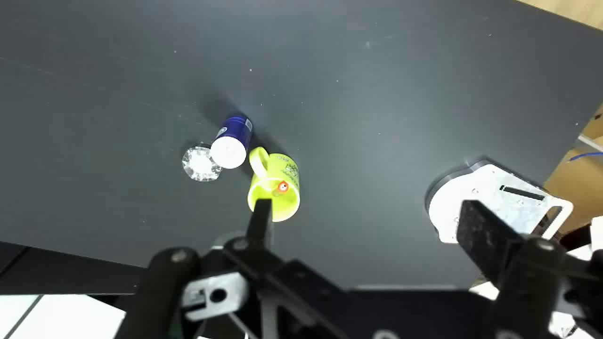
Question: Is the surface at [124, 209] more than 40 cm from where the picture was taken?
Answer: Yes

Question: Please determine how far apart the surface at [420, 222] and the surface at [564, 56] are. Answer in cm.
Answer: 38.5

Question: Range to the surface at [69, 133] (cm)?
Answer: 61.2

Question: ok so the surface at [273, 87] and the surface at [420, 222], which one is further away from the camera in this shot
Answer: surface at [420, 222]

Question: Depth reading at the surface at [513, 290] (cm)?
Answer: 8.6

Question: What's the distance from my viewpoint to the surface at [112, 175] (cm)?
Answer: 65.6

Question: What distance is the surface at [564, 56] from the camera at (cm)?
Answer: 57.2

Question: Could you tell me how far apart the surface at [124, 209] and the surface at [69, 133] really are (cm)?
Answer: 17.5

